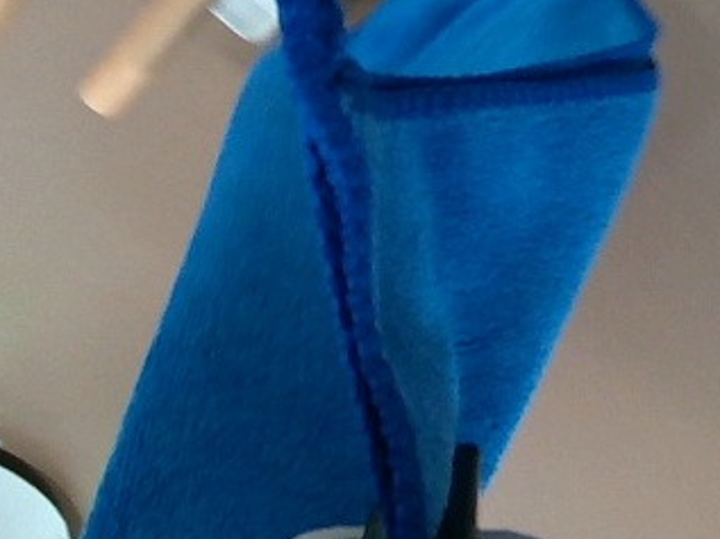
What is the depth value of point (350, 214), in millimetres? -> ~163 mm
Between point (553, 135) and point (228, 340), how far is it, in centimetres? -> ~9.5 cm
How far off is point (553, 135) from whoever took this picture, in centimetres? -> ~22.1 cm
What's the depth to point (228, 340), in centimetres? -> ~21.9 cm
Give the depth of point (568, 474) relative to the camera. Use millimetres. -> ~537 mm
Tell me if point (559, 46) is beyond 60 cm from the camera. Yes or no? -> no
